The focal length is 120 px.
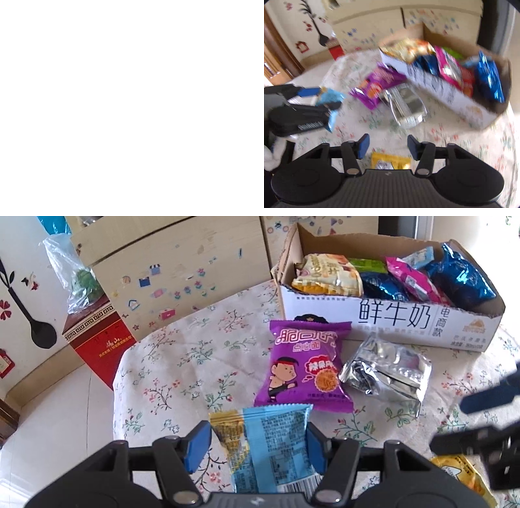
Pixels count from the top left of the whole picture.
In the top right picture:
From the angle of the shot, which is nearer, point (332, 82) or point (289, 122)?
point (289, 122)

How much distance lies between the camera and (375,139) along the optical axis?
219 millimetres

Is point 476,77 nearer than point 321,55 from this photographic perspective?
Yes

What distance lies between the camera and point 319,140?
0.787 feet

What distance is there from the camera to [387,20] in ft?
1.014

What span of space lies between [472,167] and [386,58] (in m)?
0.262

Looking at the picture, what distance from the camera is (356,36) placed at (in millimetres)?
372

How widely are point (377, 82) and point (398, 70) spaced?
0.183 feet

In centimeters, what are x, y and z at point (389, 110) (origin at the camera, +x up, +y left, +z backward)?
(-0.2, -0.2, -24.6)

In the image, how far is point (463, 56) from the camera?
275 mm

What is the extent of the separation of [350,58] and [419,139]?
0.377 m

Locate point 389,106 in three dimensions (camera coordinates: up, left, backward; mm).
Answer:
(7, -2, -252)

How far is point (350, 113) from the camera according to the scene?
0.263 metres

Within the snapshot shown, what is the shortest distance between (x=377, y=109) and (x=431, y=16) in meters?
0.329

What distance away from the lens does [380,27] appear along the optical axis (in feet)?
1.090

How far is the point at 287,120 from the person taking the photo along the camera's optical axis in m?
0.097

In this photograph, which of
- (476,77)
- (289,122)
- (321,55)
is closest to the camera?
(289,122)
